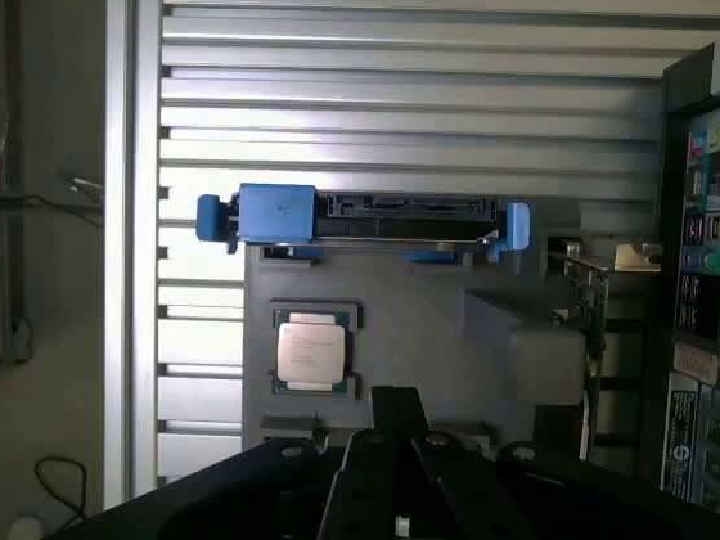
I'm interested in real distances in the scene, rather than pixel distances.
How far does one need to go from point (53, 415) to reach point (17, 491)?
8.46 inches

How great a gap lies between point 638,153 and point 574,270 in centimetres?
12.1

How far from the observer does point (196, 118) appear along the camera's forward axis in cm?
33.5

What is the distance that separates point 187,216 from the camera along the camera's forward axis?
13.38 inches

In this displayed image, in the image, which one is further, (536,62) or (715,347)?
(536,62)

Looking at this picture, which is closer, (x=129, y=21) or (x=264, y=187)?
(x=264, y=187)

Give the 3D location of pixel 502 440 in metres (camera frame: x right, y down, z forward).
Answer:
(0.094, 0.113, 0.337)

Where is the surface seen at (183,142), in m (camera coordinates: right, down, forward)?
(-0.119, -0.086, 0.336)

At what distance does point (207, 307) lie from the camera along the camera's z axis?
13.56 inches

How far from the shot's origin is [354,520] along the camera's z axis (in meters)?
0.078

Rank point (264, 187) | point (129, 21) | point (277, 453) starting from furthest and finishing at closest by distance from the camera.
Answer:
1. point (129, 21)
2. point (264, 187)
3. point (277, 453)

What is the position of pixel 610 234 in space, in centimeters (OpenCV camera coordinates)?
(16.6, -2.3, 33.6)

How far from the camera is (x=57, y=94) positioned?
43.99 inches

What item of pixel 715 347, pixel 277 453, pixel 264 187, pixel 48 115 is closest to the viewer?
pixel 277 453

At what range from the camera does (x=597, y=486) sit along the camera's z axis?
0.302 ft

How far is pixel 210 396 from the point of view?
347 mm

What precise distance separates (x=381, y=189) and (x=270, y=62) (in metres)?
0.112

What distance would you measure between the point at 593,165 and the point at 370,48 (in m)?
0.166

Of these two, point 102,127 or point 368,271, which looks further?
point 102,127

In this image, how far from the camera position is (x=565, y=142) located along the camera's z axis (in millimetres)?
332

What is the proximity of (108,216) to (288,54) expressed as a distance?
0.163 m

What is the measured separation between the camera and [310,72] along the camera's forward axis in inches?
13.04
